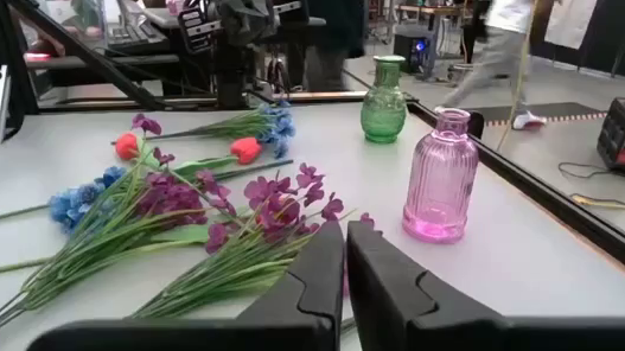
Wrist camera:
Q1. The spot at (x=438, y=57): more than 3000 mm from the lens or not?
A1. yes

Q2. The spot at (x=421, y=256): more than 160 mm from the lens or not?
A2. yes

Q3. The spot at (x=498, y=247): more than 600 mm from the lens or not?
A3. no

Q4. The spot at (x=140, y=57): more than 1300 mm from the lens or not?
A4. no

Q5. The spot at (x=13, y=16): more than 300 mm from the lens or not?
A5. yes

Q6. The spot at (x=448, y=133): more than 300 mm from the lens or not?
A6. yes

